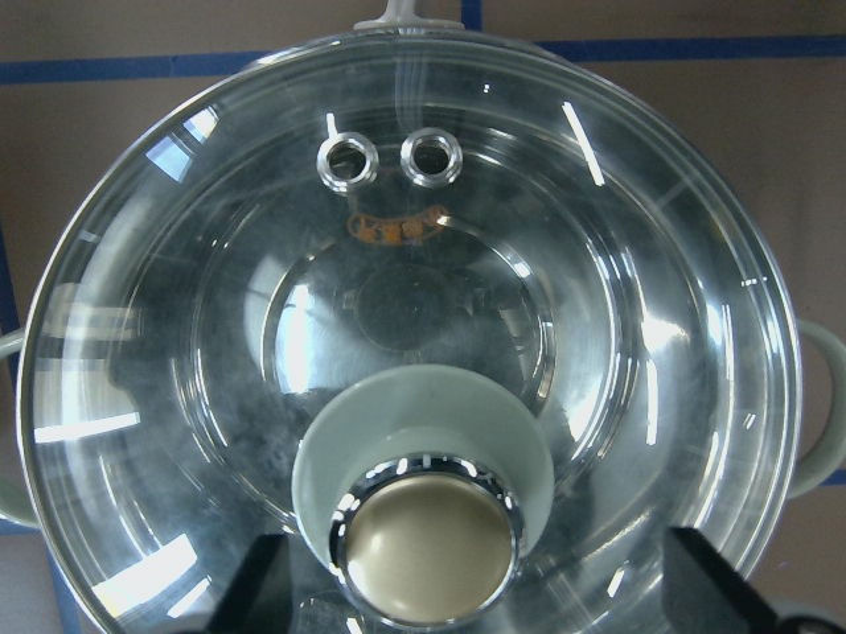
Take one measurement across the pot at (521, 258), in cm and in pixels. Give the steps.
Actual size ~ 22.2 cm
Opposite edges: (28, 320), (795, 320)
Size in pixels = 795 - 28 = 767 px
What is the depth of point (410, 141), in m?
0.197
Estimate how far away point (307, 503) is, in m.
0.155
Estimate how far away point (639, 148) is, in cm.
17.8
